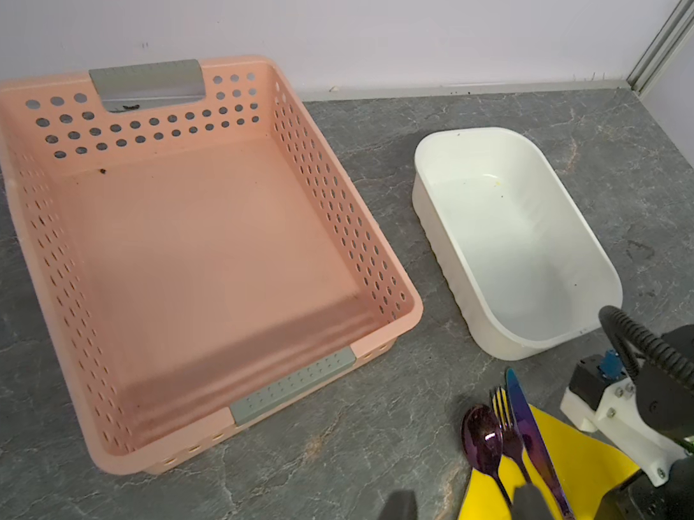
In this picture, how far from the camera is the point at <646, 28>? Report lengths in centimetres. approx. 65.3 centimetres
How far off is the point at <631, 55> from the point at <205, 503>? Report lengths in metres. approx. 0.877 metres
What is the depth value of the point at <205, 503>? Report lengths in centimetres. approx. 33.0 centimetres
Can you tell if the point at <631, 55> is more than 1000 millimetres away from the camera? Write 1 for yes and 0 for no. 0
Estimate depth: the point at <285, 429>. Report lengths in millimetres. approx. 357 millimetres
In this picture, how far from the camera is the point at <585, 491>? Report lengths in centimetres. approx. 33.8 centimetres
